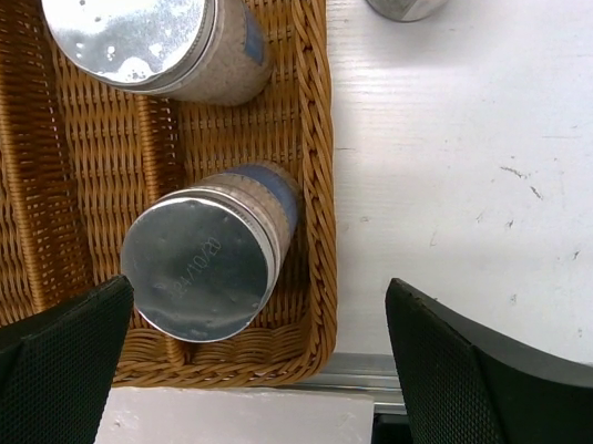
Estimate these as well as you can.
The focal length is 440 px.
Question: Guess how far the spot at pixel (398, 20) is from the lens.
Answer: 27.5 centimeters.

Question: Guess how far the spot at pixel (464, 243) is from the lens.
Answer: 31.0 centimeters.

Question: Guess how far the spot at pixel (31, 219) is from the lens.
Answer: 26.6 centimeters.

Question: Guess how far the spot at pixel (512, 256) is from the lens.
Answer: 31.0 centimeters.

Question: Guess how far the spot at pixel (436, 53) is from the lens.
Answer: 28.4 centimeters.

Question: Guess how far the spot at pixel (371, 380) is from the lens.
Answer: 33.9 centimeters.

